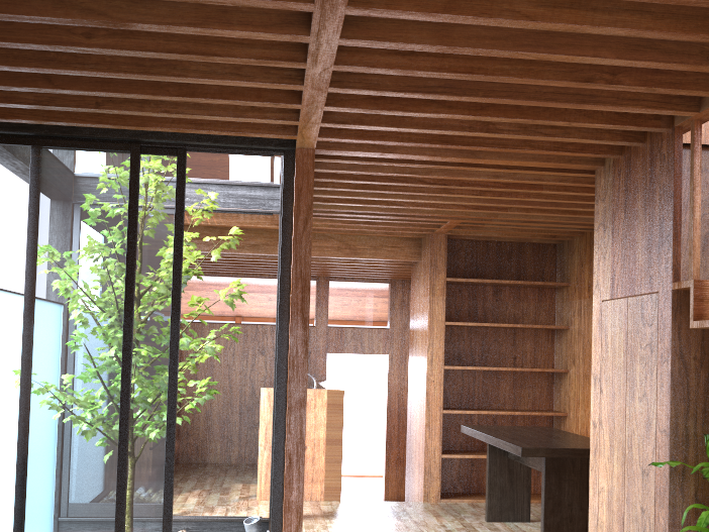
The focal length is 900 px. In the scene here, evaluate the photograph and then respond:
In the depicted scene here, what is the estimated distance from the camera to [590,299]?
23.9 feet

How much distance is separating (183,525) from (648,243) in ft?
13.2

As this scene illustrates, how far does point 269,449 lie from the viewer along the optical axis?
742 cm

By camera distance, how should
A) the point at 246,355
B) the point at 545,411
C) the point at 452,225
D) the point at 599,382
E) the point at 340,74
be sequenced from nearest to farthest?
the point at 340,74, the point at 599,382, the point at 452,225, the point at 545,411, the point at 246,355

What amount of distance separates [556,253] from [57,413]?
5.06 m

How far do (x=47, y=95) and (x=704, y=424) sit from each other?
3261 mm

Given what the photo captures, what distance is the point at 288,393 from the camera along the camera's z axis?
4.57m

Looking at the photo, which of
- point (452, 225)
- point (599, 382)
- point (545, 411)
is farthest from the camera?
point (545, 411)

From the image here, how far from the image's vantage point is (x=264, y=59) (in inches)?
131

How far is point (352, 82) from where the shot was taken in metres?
3.64

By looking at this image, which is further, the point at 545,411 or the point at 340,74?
the point at 545,411

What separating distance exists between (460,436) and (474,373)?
0.59 m

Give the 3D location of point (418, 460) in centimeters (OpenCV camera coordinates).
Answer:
(56, 171, 777)

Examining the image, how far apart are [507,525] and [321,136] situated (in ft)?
11.6

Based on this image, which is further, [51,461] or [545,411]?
[545,411]

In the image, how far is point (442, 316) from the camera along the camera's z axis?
7.64 m

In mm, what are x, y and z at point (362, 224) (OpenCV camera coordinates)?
(63, -335, 7328)

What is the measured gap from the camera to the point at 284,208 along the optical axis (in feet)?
15.5

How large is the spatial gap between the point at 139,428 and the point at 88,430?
249mm

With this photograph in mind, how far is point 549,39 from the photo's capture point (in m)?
3.14

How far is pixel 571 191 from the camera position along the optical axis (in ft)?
18.5

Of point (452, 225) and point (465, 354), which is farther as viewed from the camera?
point (465, 354)

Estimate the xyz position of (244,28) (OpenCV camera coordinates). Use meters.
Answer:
(-0.36, -0.79, 3.05)
